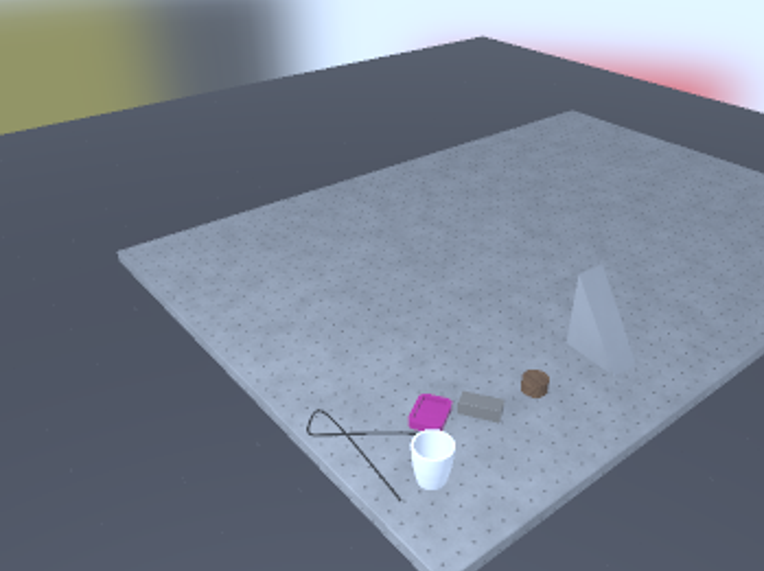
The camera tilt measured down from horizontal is 32 deg.
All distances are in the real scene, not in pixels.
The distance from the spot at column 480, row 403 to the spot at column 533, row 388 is 11 centimetres.
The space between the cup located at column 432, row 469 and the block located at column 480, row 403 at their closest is 13 centimetres.
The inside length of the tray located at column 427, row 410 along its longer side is 6 centimetres.
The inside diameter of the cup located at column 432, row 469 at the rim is 6 centimetres.
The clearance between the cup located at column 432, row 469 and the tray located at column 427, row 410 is 7 centimetres.
